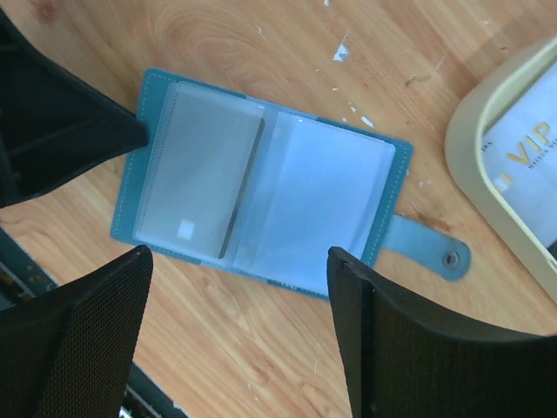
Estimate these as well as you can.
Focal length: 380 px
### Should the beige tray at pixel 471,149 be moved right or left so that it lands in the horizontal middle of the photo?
Left

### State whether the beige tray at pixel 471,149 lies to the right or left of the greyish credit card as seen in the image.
Right

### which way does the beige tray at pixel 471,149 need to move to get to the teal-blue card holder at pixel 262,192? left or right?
Left

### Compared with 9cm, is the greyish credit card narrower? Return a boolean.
True

